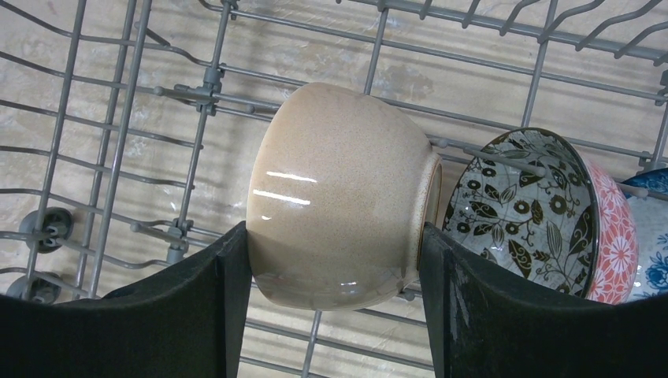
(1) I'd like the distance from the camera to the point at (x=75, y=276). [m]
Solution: 0.277 m
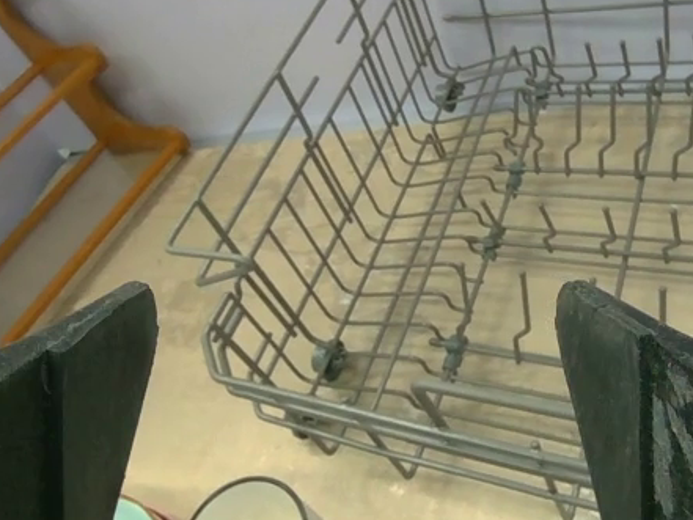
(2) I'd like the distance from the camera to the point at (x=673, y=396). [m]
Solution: 0.094 m
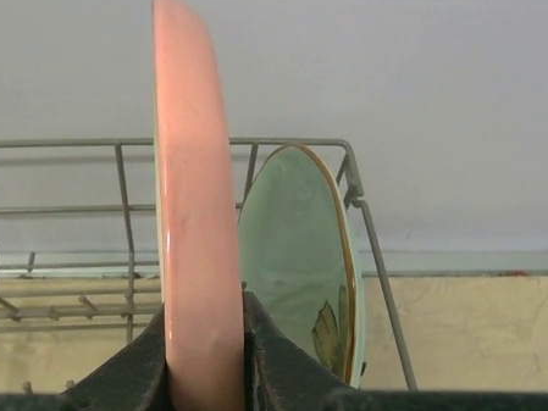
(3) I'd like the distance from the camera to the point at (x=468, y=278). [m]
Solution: 0.508 m
